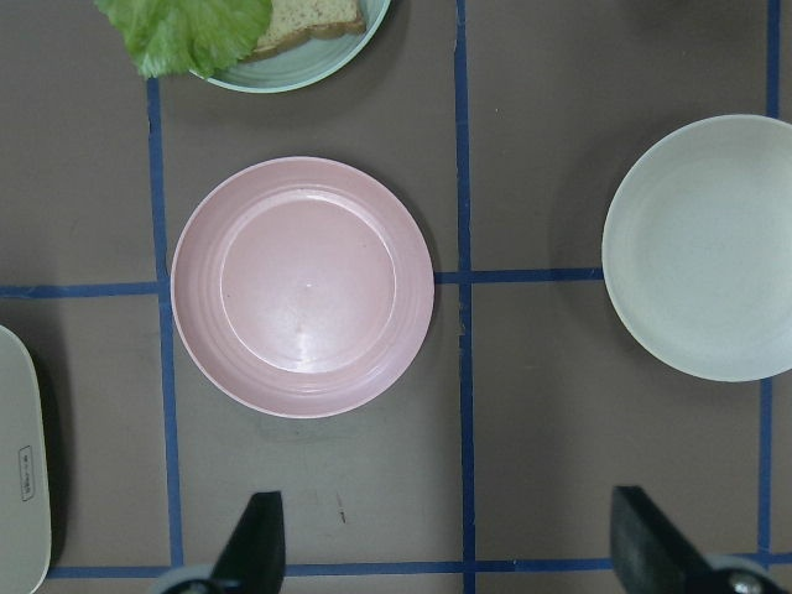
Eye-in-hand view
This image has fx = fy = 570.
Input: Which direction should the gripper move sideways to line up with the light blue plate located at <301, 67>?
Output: left
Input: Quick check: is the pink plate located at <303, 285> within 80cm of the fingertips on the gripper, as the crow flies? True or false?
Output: True
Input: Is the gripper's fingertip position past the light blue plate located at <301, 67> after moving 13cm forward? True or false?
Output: False
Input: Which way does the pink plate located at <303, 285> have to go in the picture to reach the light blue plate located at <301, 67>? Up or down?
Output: up
